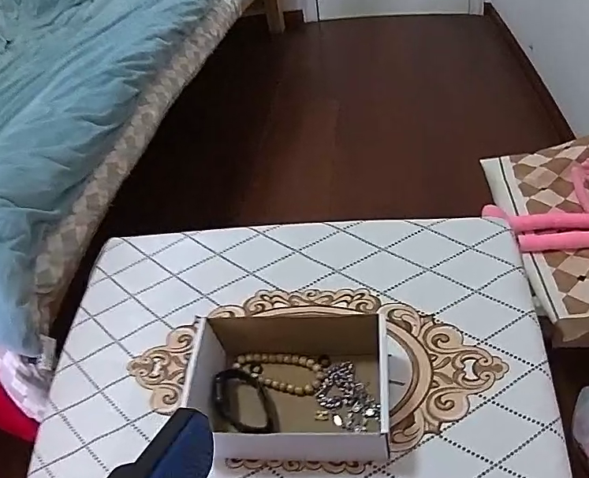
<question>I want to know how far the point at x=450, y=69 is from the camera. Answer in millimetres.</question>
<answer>roughly 1846 millimetres</answer>
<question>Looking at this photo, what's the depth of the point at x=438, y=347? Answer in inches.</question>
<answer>roughly 19 inches</answer>
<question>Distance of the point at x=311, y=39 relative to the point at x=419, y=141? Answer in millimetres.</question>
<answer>roughly 1050 millimetres</answer>
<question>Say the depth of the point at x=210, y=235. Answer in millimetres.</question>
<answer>roughly 669 millimetres</answer>
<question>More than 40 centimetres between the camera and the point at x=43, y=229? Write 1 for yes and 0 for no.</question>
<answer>1</answer>
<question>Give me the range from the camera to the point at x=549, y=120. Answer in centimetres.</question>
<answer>roughly 150 centimetres</answer>
